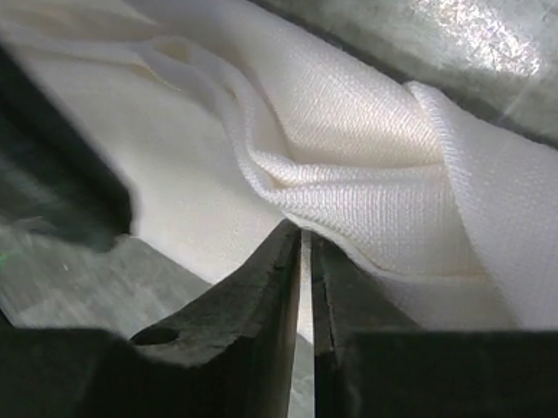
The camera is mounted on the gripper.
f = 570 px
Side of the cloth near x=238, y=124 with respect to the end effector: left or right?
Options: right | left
left
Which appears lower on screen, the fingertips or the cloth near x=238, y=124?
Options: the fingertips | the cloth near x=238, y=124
the fingertips
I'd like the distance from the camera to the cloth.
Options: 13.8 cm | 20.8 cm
13.8 cm
